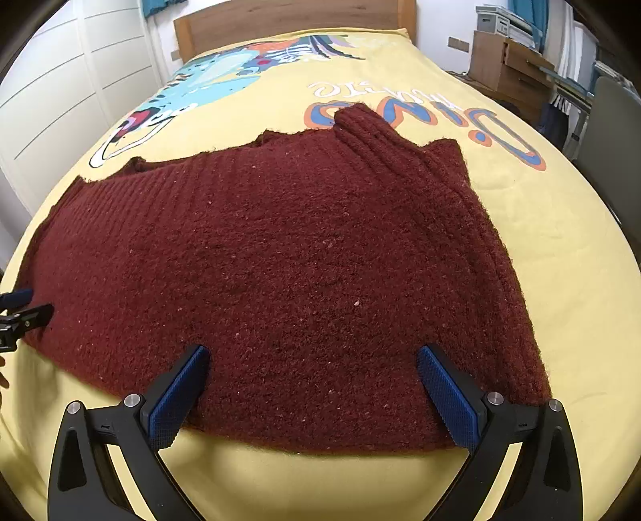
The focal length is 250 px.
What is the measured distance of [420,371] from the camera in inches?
3.56

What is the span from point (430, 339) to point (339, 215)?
74 mm

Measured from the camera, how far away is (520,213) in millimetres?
152

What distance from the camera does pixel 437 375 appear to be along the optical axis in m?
0.08

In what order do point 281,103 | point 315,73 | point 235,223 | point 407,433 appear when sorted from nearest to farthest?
point 407,433
point 235,223
point 281,103
point 315,73

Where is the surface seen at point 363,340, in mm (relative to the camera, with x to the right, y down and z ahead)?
(20, 27, 97)

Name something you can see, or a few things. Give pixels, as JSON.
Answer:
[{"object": "wooden headboard", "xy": [296, 20]}, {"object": "grey chair", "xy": [609, 120]}]

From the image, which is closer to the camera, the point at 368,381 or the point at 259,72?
the point at 368,381

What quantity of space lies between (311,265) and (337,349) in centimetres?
3.9

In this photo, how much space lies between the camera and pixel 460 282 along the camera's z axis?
0.10m

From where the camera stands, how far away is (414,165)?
133 mm

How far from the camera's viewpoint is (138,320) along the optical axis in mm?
106

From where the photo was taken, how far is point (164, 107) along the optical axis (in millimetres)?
463

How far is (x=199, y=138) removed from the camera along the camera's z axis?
10.19 inches

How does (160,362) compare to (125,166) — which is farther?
(125,166)

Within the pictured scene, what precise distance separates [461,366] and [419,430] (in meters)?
0.03

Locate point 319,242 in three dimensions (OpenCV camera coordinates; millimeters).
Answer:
(2, -15, 117)

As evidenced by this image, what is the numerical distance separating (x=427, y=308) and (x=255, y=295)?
76mm
